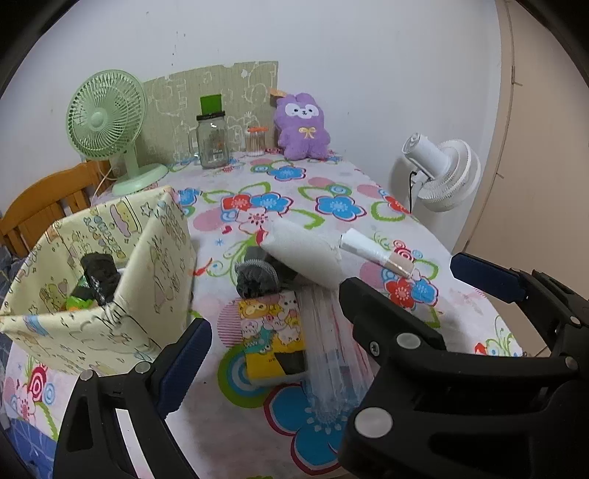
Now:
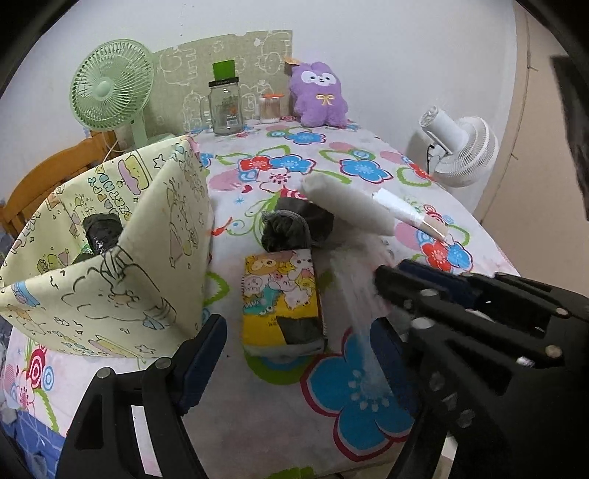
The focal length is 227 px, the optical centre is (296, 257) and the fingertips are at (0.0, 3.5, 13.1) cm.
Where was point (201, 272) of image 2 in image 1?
[183, 311]
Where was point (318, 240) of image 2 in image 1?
[287, 282]
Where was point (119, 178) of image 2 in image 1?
[111, 220]
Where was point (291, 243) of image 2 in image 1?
[262, 288]
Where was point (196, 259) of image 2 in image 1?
[178, 301]
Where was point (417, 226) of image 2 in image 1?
[383, 264]
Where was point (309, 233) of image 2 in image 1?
[277, 278]
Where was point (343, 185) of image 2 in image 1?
[301, 235]
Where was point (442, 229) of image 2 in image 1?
[407, 266]
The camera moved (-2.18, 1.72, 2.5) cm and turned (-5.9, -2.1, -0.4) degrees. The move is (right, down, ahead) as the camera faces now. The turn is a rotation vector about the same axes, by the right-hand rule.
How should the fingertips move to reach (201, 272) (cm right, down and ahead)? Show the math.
Match in image 1: (183, 311)
Lens distortion: too large to triangulate
Estimated depth ≈ 15.9 cm
Right of the camera ≈ -7.1 cm
Down from the camera ≈ 1.1 cm
From the fingertips = (right, down, depth) - fingertips = (-7.1, 1.1, 15.9) - (0.0, 3.5, 13.1) = (-7.1, -2.4, 2.8) cm
If I closed now, would that point be between the fingertips? no
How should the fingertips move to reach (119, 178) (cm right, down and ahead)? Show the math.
Match in image 1: (111, 220)
Lens distortion: too large to triangulate
Estimated depth ≈ 16.1 cm
Right of the camera ≈ -17.4 cm
Down from the camera ≈ -7.8 cm
From the fingertips = (right, down, depth) - fingertips = (-17.4, -7.8, 16.1) - (0.0, 3.5, 13.1) = (-17.4, -11.3, 3.0) cm
If I closed now, would that point be between the fingertips? no
